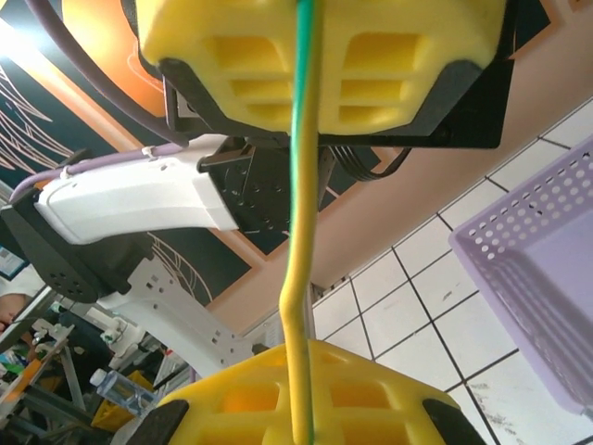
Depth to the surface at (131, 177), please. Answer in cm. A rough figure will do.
It's roughly 26cm from the lens.
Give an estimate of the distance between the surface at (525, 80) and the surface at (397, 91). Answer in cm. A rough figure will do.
Straight line: 72cm.
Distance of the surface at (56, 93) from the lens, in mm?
664mm or so.
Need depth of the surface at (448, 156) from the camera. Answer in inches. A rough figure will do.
Approximately 27in.
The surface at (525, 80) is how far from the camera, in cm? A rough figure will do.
It's 63cm away.
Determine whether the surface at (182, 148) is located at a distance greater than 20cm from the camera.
Yes.
